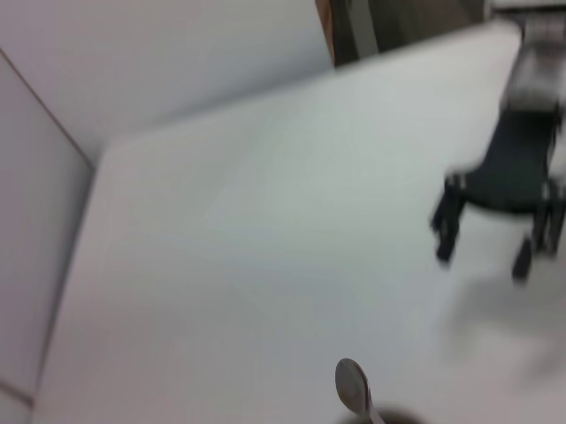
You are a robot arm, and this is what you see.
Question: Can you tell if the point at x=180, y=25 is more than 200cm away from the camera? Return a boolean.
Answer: False

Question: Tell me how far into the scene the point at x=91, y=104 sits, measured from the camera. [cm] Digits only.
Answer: 77.6

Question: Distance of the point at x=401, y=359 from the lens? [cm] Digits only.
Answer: 44.4

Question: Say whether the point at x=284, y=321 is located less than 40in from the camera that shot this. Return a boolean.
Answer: True

